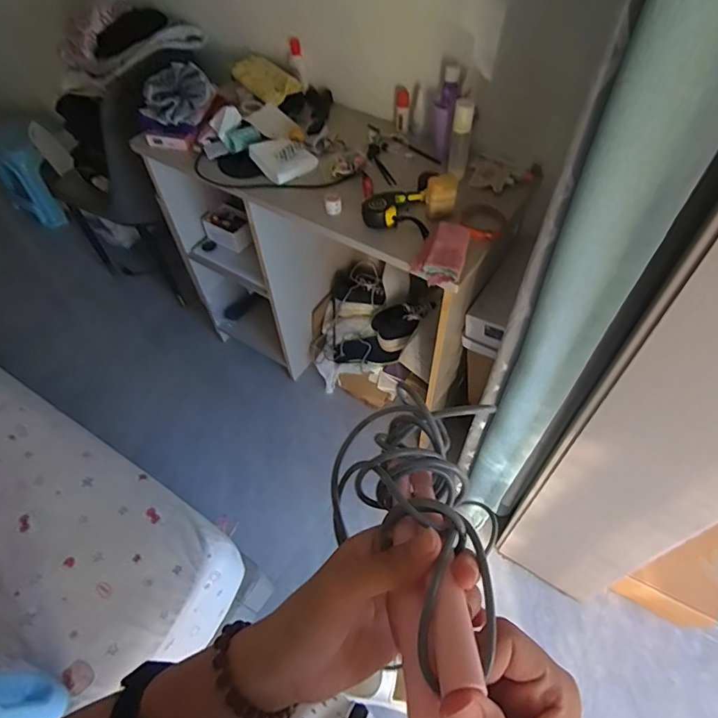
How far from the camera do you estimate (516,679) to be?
20.7 centimetres

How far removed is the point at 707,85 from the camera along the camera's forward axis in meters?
0.442

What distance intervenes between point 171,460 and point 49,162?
4.007 ft

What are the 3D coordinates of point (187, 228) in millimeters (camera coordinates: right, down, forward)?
(-484, -369, 1450)

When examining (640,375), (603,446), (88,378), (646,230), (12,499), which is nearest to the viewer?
(646,230)

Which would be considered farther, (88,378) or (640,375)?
(88,378)

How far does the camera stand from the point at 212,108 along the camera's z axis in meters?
1.185

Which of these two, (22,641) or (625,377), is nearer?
(625,377)

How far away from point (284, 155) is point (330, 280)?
510 mm

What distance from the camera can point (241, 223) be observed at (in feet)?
4.714

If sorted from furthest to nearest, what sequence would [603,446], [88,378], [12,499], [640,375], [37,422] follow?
[88,378]
[37,422]
[12,499]
[603,446]
[640,375]

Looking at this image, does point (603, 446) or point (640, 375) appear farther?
point (603, 446)

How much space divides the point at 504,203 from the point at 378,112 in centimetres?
45.5

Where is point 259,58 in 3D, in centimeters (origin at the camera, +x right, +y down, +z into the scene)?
(-24.1, -73.6, 127.2)

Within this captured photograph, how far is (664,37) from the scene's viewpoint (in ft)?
1.413

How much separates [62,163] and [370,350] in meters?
1.408

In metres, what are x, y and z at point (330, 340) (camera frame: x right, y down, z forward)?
(-0.087, -0.056, 1.586)

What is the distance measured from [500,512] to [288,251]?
36.41 inches

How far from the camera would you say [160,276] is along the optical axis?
1933 mm

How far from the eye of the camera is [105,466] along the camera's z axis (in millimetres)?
1035

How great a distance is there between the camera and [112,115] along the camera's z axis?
129.5 cm

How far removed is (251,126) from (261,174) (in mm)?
140

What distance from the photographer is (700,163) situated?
0.480m
